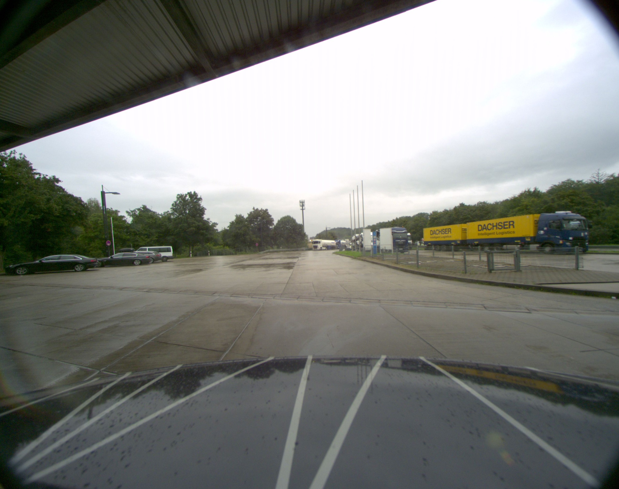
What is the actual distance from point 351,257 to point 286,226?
1642 inches

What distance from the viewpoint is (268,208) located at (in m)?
63.2

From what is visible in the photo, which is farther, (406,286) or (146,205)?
(146,205)

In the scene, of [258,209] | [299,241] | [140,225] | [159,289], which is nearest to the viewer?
[159,289]

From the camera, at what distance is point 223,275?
12.8 m

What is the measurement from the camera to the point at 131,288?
9393mm

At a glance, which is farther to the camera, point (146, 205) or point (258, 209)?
point (146, 205)

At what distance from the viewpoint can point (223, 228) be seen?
58.1 meters

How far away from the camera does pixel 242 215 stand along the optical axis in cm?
5589

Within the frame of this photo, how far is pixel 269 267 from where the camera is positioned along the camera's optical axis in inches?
654

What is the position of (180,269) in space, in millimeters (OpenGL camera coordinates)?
(-10535, -1810, -17527)

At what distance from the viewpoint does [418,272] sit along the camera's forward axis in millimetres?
10554

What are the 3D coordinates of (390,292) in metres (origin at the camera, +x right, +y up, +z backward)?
(2.65, -1.50, -7.21)

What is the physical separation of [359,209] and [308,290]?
2563 centimetres

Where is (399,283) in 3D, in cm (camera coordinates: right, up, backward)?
(356, -148, -872)

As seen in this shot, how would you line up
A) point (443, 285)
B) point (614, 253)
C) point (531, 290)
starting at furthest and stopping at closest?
point (614, 253) > point (443, 285) > point (531, 290)

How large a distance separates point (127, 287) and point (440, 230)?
37.8 meters

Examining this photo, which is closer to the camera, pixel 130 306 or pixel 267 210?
pixel 130 306

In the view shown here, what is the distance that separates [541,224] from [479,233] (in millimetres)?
6539

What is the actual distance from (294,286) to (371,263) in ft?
32.3

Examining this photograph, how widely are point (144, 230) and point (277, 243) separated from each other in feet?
100

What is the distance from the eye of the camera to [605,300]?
5.28 m

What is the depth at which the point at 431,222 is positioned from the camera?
2283 inches
